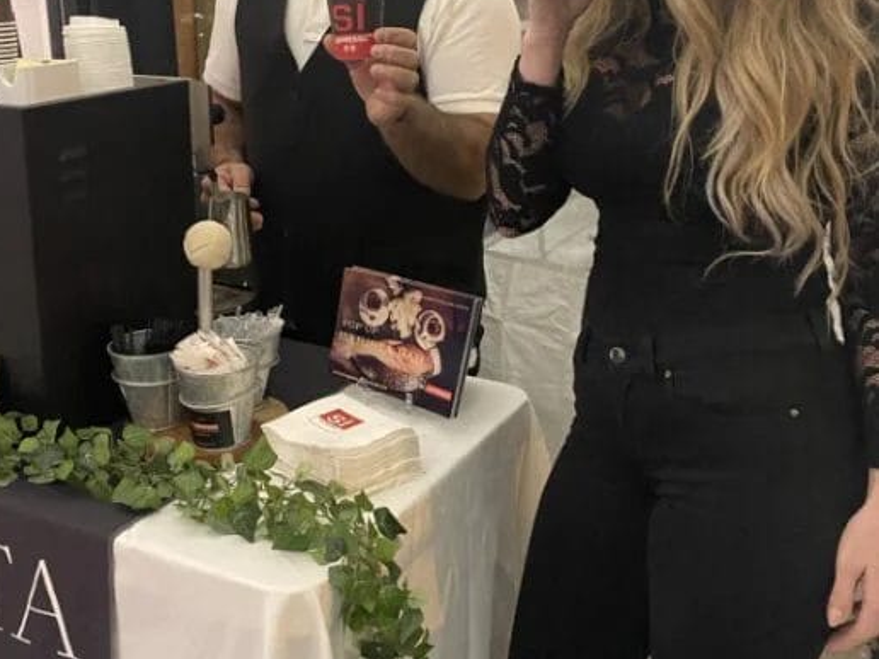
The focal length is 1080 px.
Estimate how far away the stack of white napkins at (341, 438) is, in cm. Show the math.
Edges: (264, 424), (421, 465)
Physical size ≈ 17.5 cm
Size in the image = sqrt((421 - 264)^2 + (465 - 424)^2) = 162 px
Depth = focal length * physical size / size in the image = 1080 * 17.5 / 162 = 116.7 cm
